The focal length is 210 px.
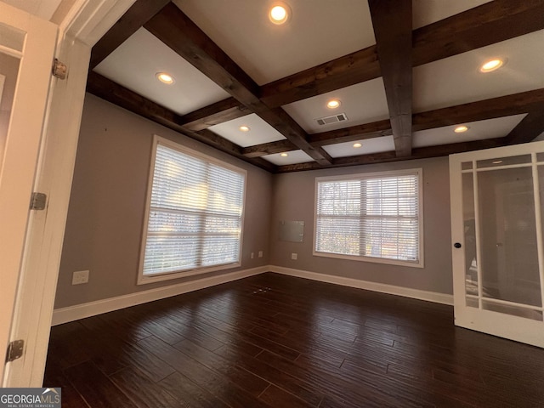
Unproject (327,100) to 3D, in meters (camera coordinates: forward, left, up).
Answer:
(2.36, -0.63, 1.16)

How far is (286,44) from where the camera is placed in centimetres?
165

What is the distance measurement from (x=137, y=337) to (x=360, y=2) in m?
3.12

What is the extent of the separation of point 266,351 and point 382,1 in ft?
8.45

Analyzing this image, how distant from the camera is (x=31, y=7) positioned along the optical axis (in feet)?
4.73

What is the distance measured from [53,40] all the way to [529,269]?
4382 mm

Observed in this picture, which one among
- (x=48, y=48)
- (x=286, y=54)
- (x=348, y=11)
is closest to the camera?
(x=48, y=48)

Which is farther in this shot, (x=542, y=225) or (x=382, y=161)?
(x=382, y=161)

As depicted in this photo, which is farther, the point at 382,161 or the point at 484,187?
the point at 382,161

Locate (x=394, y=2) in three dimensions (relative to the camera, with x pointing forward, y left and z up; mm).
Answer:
(1166, -681, 1115)

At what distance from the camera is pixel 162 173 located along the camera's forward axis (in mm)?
2996

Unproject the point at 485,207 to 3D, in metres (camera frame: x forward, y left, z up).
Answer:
(2.54, -2.59, -0.05)

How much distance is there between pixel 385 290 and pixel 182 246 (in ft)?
11.7

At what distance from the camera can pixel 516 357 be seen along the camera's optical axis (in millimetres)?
1911

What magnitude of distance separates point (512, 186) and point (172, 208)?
4.32 metres

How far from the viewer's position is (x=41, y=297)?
3.54 ft

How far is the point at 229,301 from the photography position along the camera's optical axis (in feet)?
9.75

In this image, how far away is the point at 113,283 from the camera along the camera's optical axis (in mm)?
2484

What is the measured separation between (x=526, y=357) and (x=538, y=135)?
274 centimetres

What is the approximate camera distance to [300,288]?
3.76 meters

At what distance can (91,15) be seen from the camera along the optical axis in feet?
3.62

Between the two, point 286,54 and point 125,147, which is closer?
point 286,54

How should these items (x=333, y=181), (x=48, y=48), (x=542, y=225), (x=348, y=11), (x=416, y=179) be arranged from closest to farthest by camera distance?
1. (x=48, y=48)
2. (x=348, y=11)
3. (x=542, y=225)
4. (x=416, y=179)
5. (x=333, y=181)
